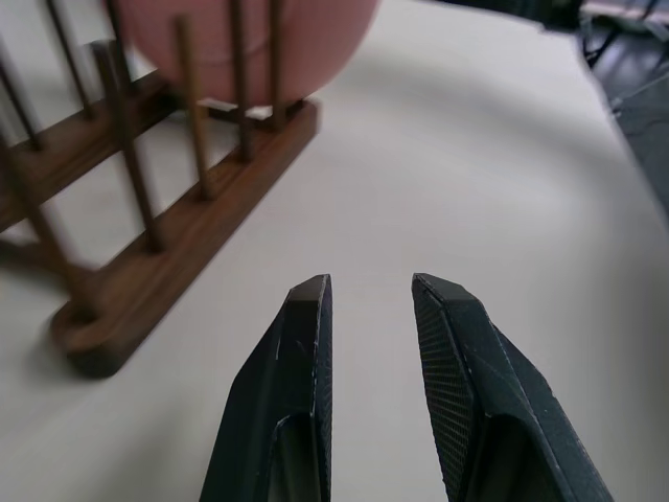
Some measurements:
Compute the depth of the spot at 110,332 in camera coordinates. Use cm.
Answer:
About 14 cm.
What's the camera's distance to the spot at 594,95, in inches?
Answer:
Looks like 16 in.
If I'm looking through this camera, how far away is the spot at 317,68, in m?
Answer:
The camera is 0.24 m from the spot at 317,68.
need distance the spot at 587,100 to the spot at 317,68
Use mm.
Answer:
About 294 mm.
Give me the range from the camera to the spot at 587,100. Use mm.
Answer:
386 mm, roughly.
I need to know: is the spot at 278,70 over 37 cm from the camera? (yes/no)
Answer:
No
